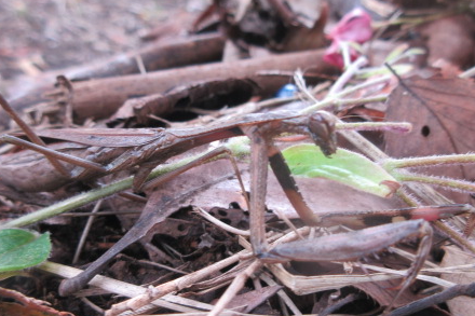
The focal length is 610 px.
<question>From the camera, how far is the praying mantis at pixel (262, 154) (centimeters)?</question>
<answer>8.3 centimeters</answer>
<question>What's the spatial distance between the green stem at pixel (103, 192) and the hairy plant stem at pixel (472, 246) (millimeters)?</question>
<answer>54 millimeters</answer>
